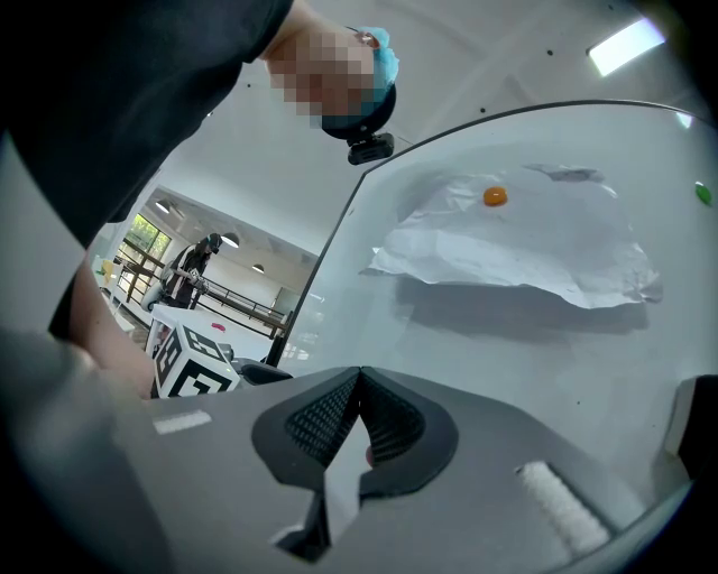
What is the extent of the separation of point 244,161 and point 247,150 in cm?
20.5

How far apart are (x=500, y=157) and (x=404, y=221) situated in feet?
0.628

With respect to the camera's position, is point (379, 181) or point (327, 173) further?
point (327, 173)

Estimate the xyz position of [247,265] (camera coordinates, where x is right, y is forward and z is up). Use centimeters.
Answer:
(-317.6, 413.1, 48.5)

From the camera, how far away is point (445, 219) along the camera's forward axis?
20.4 centimetres

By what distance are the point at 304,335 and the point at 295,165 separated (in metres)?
3.091

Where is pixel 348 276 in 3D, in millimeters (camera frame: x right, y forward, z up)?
(-26, 306, 12)

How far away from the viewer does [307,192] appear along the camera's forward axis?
264.5cm

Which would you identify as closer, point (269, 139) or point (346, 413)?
point (346, 413)

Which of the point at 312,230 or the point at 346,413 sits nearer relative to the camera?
the point at 346,413

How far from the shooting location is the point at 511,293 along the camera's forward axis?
4.88 inches

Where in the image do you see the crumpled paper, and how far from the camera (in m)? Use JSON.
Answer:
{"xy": [515, 247], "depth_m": 0.130}

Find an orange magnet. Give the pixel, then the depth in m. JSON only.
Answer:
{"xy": [494, 197], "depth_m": 0.166}

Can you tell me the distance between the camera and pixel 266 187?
247.8 centimetres

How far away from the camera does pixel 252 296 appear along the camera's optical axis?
13.869ft

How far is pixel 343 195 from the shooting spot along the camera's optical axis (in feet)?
9.034

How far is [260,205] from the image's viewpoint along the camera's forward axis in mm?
2527

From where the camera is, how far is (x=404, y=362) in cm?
16.7

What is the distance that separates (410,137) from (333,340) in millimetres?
2483

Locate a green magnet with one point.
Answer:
(705, 192)
